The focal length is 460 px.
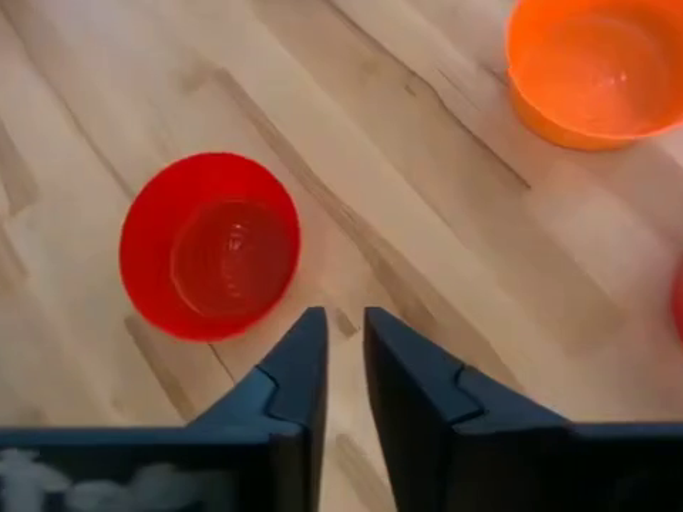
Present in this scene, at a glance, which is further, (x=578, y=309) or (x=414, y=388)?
(x=578, y=309)

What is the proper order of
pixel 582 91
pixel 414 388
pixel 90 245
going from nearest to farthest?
pixel 414 388 < pixel 582 91 < pixel 90 245

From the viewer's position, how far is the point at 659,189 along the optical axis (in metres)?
0.295

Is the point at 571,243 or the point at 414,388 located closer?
the point at 414,388

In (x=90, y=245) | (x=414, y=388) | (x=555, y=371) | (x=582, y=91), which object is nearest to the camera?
(x=414, y=388)

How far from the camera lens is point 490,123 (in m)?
0.317

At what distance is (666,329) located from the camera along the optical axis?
281mm

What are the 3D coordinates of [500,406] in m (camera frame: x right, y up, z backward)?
(0.022, -0.021, -0.065)

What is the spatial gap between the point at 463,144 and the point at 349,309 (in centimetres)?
13.5

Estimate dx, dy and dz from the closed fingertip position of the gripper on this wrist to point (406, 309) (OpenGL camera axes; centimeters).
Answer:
(3.8, -1.6, -19.3)

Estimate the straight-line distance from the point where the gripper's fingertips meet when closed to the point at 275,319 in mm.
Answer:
210

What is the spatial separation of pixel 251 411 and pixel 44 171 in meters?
0.387

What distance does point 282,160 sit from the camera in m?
0.333

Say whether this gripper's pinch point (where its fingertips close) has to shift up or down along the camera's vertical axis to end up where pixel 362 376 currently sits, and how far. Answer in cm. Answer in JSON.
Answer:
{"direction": "down", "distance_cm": 5.9}

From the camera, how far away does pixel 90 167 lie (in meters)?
0.355

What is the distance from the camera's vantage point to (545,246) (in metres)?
0.298

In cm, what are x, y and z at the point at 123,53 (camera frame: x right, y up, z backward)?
(-18.1, 16.8, -36.9)

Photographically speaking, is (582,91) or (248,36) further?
(248,36)

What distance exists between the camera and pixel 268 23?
1.165 feet

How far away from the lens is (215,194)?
0.323 m

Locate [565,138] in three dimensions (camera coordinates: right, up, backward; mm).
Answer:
(134, 71, -286)

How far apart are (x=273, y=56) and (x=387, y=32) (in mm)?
86

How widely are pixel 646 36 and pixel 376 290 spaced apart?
0.235 m

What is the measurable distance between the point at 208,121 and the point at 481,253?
220 mm

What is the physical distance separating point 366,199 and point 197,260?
0.419 ft

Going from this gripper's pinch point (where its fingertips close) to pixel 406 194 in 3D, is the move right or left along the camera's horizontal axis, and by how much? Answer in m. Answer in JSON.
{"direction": "right", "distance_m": 0.040}

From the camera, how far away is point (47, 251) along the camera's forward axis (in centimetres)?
34.6
